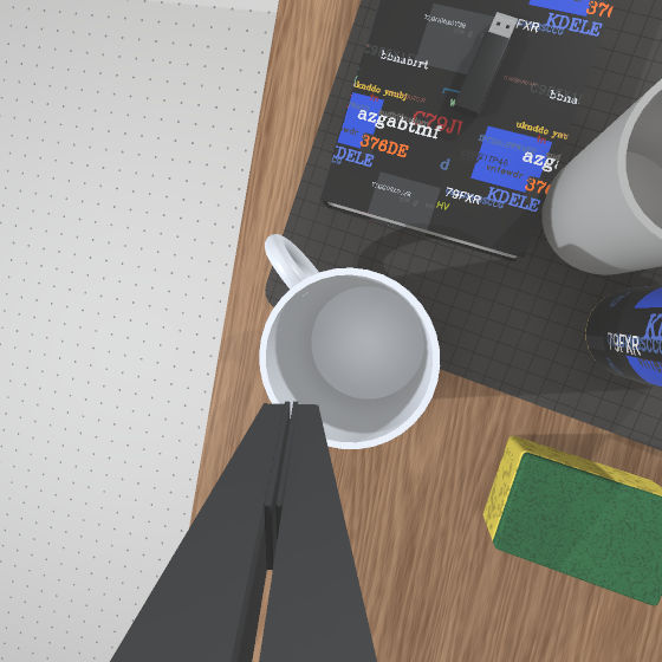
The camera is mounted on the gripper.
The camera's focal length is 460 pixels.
At what distance from the camera does the book at x=447, y=149 appear in meters? Leave out the unit. Answer: 0.262
Depth reading at the sponge at x=578, y=519 in meters? Leave out the unit. Answer: 0.244
Depth comparison between point x=420, y=118 and point x=85, y=207: which is farther? Answer: point x=85, y=207
What's the depth of the mug at x=348, y=349 in this frame in meters? Leave out the unit. Answer: 0.296
Point x=73, y=118 is how far from the camera in meters? Leave out the unit. Answer: 1.307
At what distance from the camera does point x=416, y=158 appear in meters? Leave out the unit. Answer: 0.265
point x=121, y=462 further than 2 m from cam Answer: No
Would you say point x=469, y=608 lies more than 0.2 m from where the camera is? Answer: Yes
